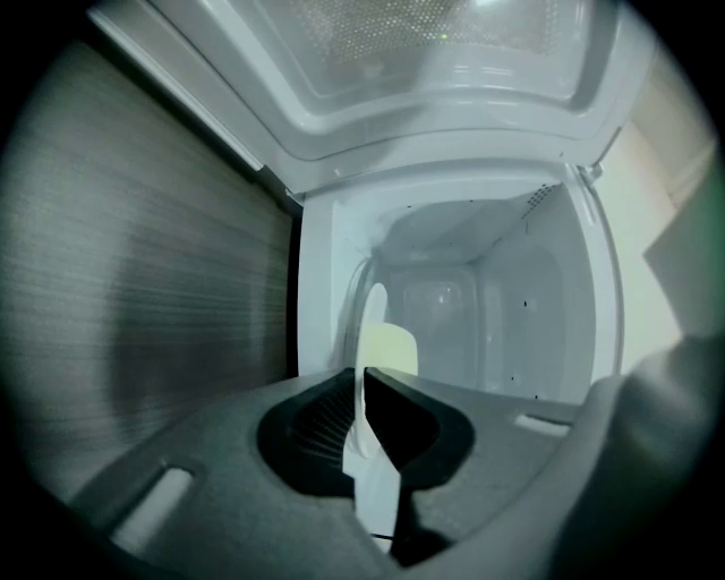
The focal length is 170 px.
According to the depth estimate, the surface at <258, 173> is 9.5 centimeters from the camera.
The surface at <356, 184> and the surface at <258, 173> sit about 7.0 centimeters from each other.
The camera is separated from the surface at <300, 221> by 15.3 centimeters.
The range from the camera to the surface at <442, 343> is 31.4 centimeters.
